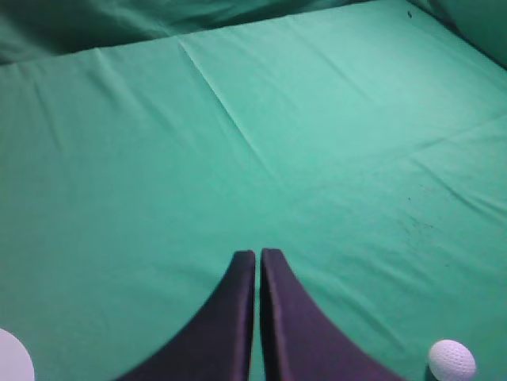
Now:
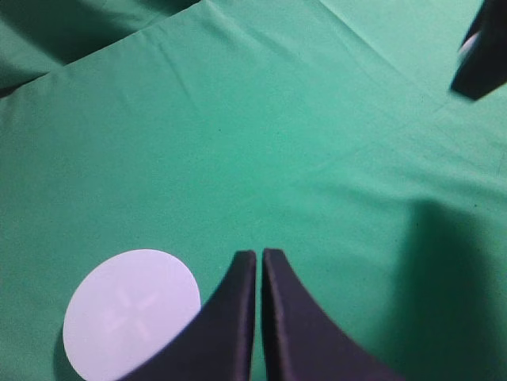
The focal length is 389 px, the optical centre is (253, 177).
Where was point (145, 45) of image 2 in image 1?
[17, 81]
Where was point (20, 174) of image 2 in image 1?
out of view
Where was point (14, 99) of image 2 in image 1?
out of view
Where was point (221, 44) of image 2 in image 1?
[104, 101]
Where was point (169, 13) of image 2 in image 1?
[53, 53]
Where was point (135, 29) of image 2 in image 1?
[9, 61]
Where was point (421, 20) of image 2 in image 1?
[288, 123]
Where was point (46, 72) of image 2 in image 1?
out of view
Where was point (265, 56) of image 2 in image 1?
[148, 124]
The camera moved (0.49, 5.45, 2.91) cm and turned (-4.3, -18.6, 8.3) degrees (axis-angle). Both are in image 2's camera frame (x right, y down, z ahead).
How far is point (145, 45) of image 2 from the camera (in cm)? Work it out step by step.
Same point in image 1: (17, 81)
Lens distortion: small
Without the rotation = (17, 81) rotated by (4.3, 18.6, -8.3) degrees = (151, 87)
Parallax in y = 87 - 45 = 42 px
Pixels from centre = 87 - 177 = -90 px
Depth = (focal length × move down - pixels from centre × move ahead) / parallax = (389 × 5.45 - (-90) × 2.91) / 42 = (2120.05 - (-261.9)) / 42 = 2381.95 / 42 = 56.7 cm
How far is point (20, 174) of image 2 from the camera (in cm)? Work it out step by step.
Same point in image 1: out of view, so can't triangulate
Depth by eye ≈ 47.8 cm
